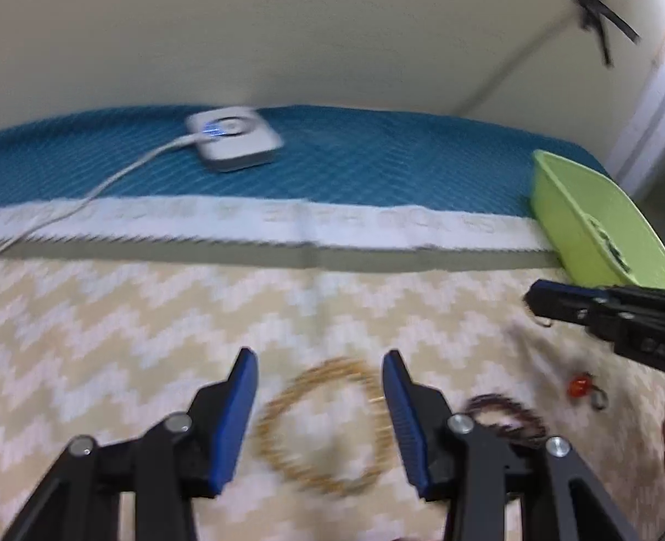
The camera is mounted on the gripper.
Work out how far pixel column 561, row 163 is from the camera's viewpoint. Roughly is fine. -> Close to 27 cm.
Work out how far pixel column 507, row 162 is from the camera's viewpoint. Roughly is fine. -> Close to 34 cm.
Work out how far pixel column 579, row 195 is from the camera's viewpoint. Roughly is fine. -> Close to 29 cm.
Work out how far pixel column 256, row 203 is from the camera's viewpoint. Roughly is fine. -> Close to 22 cm.
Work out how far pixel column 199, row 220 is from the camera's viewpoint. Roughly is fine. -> Close to 21 cm.
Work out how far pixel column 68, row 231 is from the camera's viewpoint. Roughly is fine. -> Close to 18 cm.
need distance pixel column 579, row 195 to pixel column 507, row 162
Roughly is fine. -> Straight line: 9 cm.
